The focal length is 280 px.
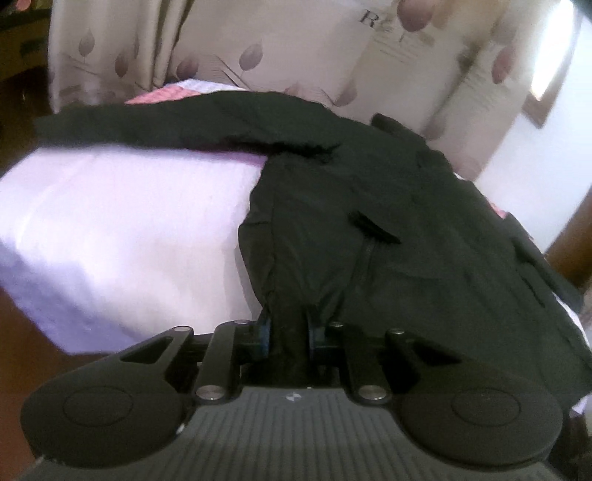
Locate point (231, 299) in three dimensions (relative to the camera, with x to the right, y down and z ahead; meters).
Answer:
(-0.040, 0.034, 0.174)

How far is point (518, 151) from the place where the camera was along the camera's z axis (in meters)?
0.616

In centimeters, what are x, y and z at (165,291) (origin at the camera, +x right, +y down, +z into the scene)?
(-8.1, 2.8, 16.1)

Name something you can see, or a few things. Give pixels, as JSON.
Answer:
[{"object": "black jacket", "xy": [389, 221]}]

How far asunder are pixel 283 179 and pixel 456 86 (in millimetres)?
602

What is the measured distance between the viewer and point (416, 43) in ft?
1.478

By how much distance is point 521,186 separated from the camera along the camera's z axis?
695 millimetres

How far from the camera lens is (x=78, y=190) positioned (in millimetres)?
190

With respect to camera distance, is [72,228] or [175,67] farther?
[175,67]

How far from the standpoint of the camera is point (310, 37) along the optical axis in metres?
0.510

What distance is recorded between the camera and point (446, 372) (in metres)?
0.061

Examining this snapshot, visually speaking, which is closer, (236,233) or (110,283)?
(110,283)

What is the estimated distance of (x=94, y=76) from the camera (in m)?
0.535

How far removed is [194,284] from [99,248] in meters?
0.078

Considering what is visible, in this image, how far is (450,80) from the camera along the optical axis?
0.522 meters

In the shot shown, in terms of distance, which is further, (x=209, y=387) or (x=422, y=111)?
(x=422, y=111)

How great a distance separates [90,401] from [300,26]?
0.717m

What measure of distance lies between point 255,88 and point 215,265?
59.6 cm
